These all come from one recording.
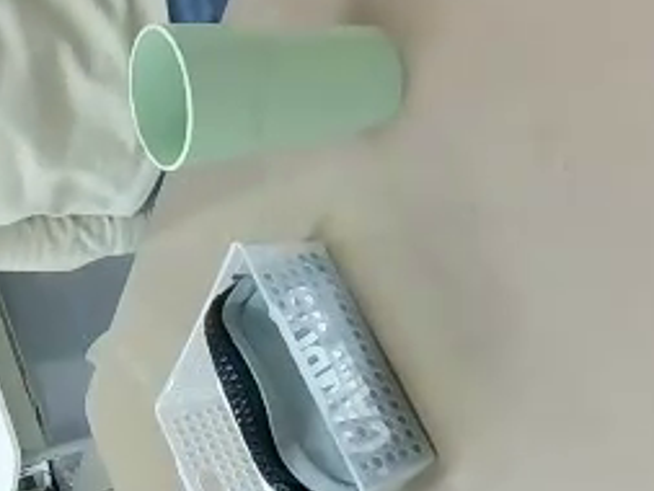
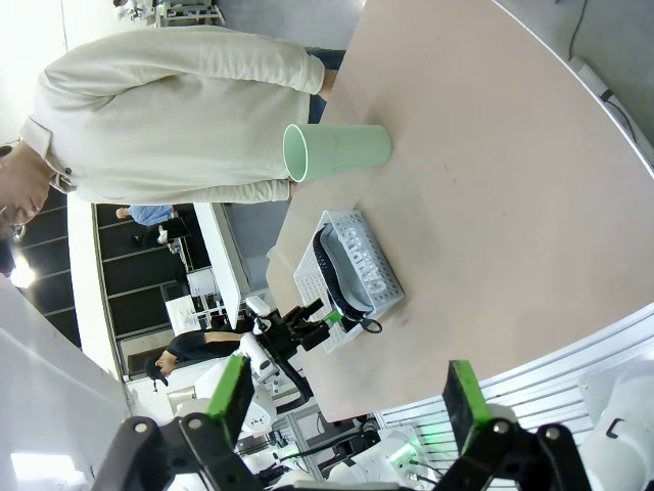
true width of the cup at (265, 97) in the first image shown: 2.6 inches
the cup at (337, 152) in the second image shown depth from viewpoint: 19.2 inches
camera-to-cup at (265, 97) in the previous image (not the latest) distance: 19.1 inches
